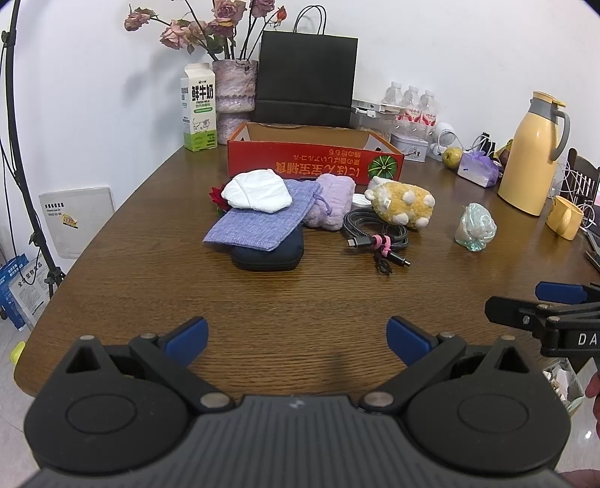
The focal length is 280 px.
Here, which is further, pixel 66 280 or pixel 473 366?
pixel 66 280

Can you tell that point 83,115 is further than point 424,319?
Yes

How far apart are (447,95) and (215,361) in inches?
39.71

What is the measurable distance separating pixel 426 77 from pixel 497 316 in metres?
0.881

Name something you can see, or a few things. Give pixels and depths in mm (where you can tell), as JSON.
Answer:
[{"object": "yellow thermos", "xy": [532, 154]}, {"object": "blue-purple pouch", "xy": [255, 222], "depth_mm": 306}, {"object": "yellow plush toy", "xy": [403, 204], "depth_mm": 331}, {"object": "lilac fuzzy pouch", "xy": [332, 204], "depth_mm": 345}, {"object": "red open cardboard box", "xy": [315, 163], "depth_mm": 485}, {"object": "milk carton", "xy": [198, 109], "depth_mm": 602}]

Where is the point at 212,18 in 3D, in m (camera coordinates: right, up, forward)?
(-0.244, 0.661, 0.572)

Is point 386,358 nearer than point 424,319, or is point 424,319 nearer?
point 386,358

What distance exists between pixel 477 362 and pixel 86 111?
3.645ft

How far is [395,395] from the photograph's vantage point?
0.061m

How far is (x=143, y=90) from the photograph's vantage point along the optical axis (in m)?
0.676

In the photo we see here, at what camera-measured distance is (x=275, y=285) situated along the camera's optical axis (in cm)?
27.1

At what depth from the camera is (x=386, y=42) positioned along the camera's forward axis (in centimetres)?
65.9

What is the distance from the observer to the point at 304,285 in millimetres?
274

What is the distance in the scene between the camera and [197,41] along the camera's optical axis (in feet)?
1.690

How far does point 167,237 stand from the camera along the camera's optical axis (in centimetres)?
32.7

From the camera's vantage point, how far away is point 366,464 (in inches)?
1.53

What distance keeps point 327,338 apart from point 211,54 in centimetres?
70.6

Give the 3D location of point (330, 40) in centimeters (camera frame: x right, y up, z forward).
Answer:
(8.4, 53.6, 57.0)
